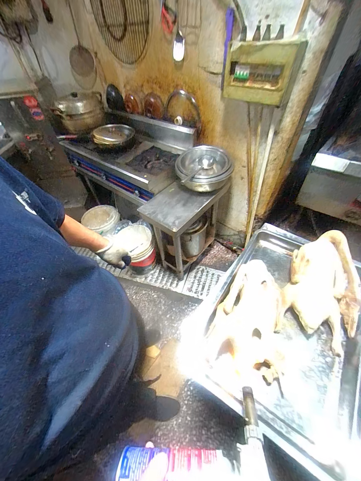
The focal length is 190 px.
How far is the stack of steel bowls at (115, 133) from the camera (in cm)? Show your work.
Endpoints: (90, 134), (134, 134)
True span ≈ 33.0 cm
Apparent span = 134 − 90 = 44 px
Distance = focal length × true span ÷ apparent span = 190 × 33.0 ÷ 44 = 142.5 cm
